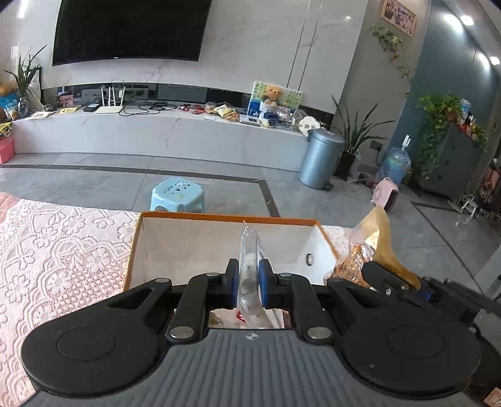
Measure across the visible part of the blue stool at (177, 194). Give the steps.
True size ≈ 24.1 cm
Edge pixels: (151, 194), (204, 195)
Size in pixels = sqrt((204 - 151)^2 + (195 - 194)^2) = 53 px
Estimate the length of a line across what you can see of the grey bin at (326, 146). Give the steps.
True size ≈ 23.5 cm
Edge pixels: (304, 155), (336, 163)
Size in pixels = sqrt((336 - 304)^2 + (163 - 155)^2) = 33 px
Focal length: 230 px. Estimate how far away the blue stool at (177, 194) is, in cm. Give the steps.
Depth = focal length * true size / size in pixels = 230 * 24.1 / 53 = 104.6 cm
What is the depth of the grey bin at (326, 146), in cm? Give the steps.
Depth = focal length * true size / size in pixels = 230 * 23.5 / 33 = 163.8 cm
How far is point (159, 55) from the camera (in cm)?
124.8
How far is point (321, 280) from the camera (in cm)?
37.5
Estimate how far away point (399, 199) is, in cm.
195.8
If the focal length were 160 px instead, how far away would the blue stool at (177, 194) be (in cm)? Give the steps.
Depth = focal length * true size / size in pixels = 160 * 24.1 / 53 = 72.8 cm
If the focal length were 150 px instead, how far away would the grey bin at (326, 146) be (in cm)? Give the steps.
Depth = focal length * true size / size in pixels = 150 * 23.5 / 33 = 106.8 cm
